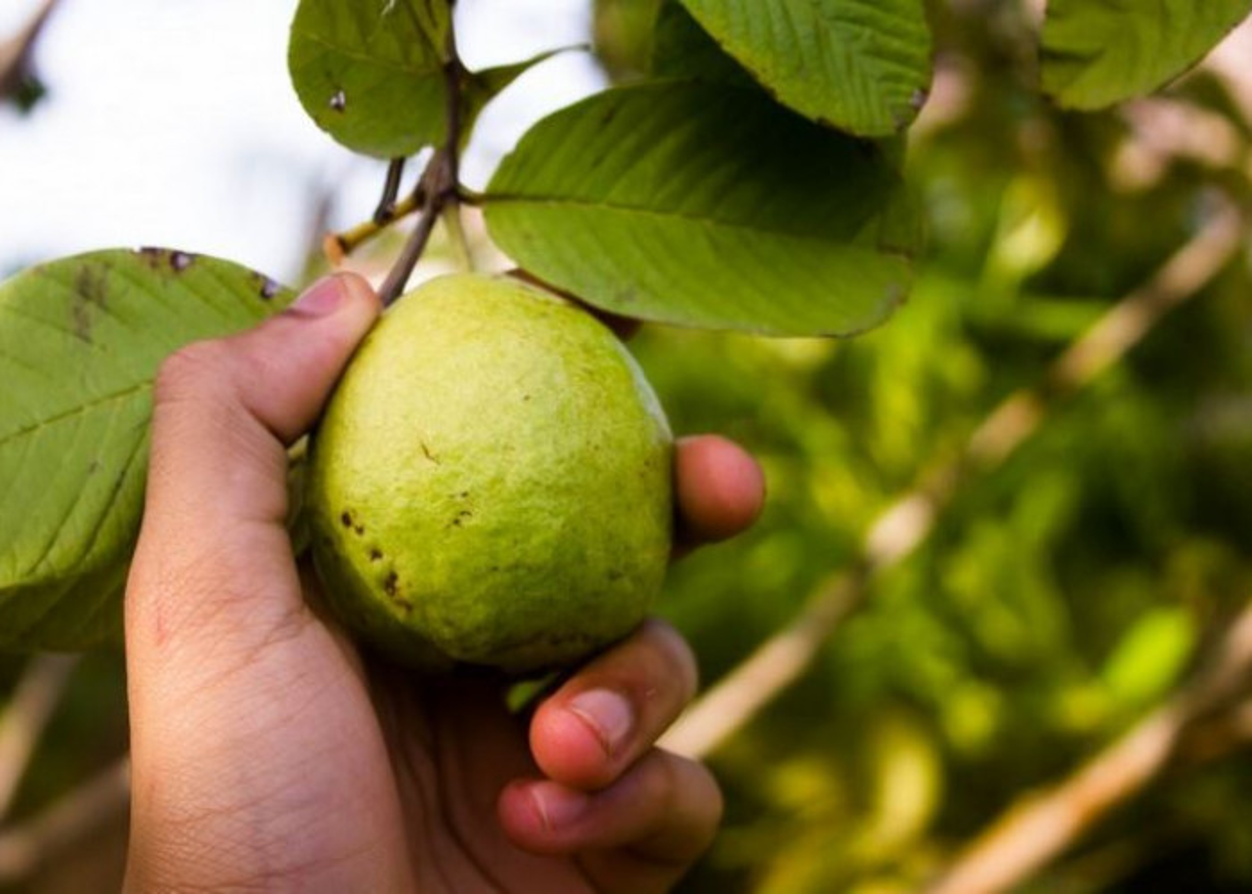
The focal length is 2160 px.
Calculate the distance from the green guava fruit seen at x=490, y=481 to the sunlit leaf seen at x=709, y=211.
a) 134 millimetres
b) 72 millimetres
b
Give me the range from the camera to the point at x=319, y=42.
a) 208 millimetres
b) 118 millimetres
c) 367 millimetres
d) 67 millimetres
c
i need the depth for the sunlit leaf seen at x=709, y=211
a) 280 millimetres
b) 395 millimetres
b
